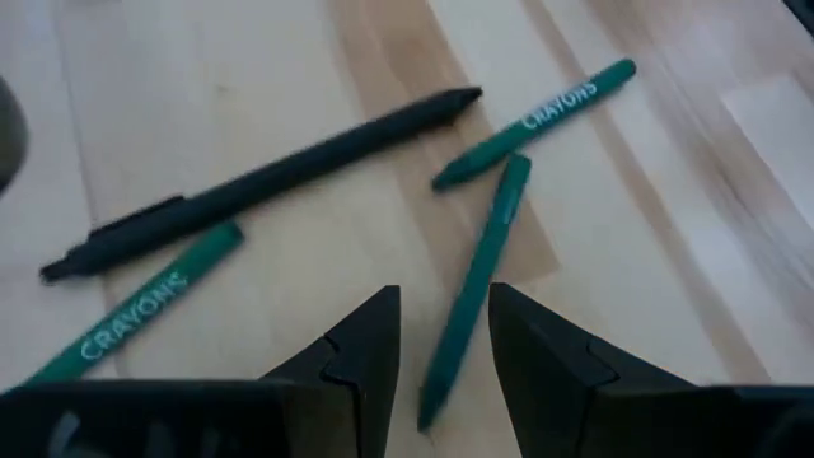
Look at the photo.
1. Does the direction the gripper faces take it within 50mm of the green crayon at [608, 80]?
no
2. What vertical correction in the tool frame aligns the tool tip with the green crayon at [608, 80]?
up 57mm
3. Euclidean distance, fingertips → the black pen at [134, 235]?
95mm
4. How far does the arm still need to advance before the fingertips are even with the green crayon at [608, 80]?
63mm
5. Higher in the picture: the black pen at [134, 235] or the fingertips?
the black pen at [134, 235]
